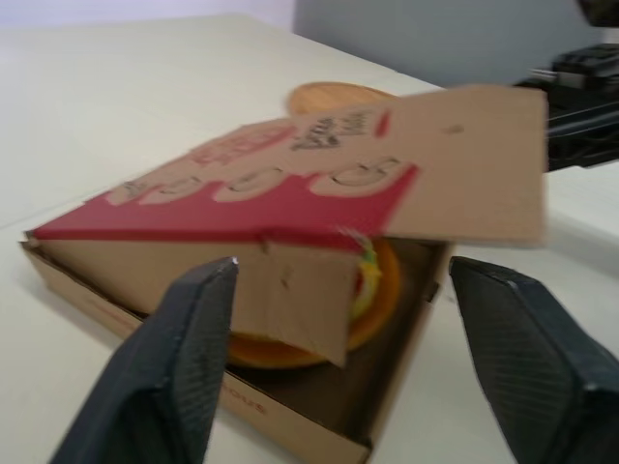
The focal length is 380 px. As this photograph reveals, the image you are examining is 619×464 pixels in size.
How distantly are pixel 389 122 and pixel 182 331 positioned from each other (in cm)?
17.1

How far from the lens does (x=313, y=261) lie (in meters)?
0.117

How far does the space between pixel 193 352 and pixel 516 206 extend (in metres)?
0.085

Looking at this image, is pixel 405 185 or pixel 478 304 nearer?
pixel 478 304

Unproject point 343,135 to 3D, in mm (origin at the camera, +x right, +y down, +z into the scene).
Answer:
(18, -52, 207)

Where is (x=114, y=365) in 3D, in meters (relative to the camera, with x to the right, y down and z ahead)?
(-0.032, 0.022, 0.061)

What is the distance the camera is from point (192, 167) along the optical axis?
23.4cm

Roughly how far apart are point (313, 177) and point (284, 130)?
0.318 feet

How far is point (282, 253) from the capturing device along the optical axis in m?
0.122

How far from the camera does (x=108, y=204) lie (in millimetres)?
207

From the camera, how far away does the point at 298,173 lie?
0.570 feet

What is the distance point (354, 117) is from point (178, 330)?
0.643 ft

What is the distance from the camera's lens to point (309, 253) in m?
0.116

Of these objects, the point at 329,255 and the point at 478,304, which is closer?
the point at 478,304

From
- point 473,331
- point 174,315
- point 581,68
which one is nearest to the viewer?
point 174,315

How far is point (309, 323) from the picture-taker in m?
0.129

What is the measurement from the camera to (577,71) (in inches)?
7.84

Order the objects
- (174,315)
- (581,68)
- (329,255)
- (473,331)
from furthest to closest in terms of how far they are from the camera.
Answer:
1. (581,68)
2. (329,255)
3. (473,331)
4. (174,315)

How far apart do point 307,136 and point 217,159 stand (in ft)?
0.191

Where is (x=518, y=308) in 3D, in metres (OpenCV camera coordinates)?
(0.039, 0.014, 0.071)

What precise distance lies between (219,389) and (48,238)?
0.543 feet

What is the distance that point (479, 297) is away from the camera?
87mm

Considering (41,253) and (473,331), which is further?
(41,253)
